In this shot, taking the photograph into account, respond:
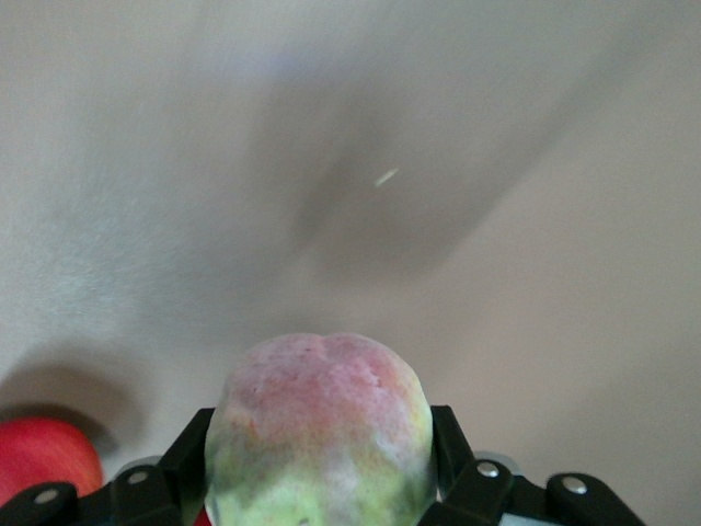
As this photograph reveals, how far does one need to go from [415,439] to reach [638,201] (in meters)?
0.198

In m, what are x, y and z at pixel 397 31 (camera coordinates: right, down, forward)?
(0.018, -0.097, 0.175)

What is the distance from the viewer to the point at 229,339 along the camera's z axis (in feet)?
0.778

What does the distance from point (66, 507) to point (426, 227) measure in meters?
0.179

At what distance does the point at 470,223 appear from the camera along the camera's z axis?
0.224 metres

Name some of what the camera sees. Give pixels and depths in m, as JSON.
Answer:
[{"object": "fruit", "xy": [320, 438], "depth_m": 0.113}]

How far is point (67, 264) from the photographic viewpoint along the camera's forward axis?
20.3cm

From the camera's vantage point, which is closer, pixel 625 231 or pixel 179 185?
pixel 179 185

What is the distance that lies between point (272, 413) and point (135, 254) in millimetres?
129

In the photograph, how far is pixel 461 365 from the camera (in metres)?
0.274

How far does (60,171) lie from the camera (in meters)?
0.182

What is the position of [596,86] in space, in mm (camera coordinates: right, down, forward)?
(115, -84, 198)

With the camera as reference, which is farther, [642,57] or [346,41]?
[642,57]

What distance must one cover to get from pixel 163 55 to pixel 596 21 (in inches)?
7.26

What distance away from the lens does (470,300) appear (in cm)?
24.9

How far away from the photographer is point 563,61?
7.51 inches

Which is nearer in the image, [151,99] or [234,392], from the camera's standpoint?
[234,392]

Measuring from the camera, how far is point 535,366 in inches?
11.22
